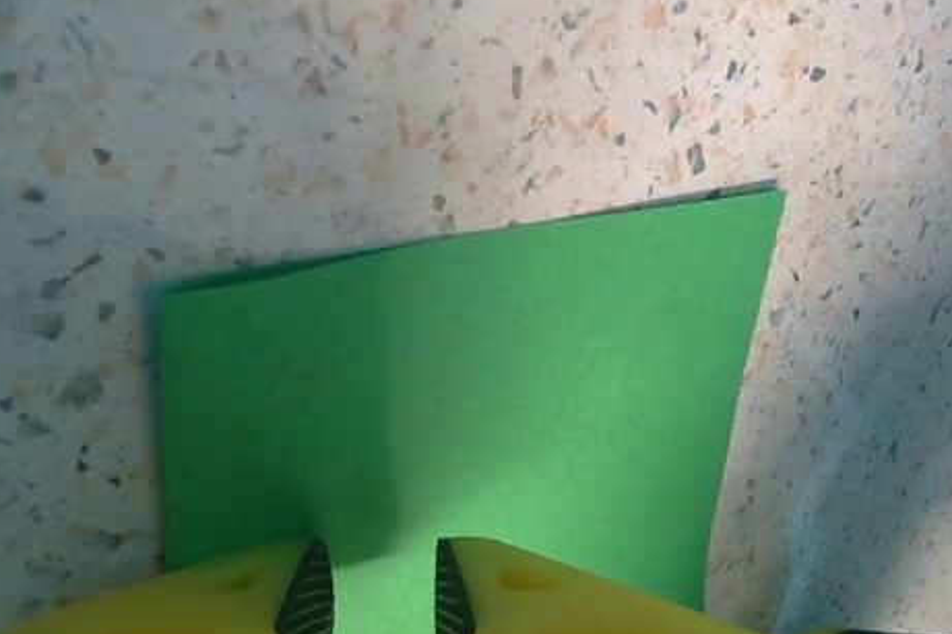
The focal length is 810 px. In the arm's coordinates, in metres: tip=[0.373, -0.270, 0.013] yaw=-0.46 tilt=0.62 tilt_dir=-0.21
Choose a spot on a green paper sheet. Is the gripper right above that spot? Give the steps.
Green paper sheet: at (525, 385)
Spot straight below the gripper: (354, 555)
Offset right in the image ≈ 0.026 m
Offset up in the image ≈ 0.016 m
Image right, in the arm's axes = (cos(yaw), sin(yaw)) = (cos(-0.46), sin(-0.46)) = (0.896, -0.444)
Image up, in the arm's axes = (-sin(yaw), cos(yaw)) = (0.444, 0.896)
Move = offset right × image right + offset up × image up = 0.026 × (0.896, -0.444) + 0.016 × (0.444, 0.896) = (0.030, 0.003) m
Target = tip + move = (0.373, -0.270) + (0.030, 0.003) = (0.403, -0.267) m
Distance to move = √(0.030² + 0.003²) = 0.030 m
Lined up (within 0.02 m)? 0.030 ≥ 0.02, so no
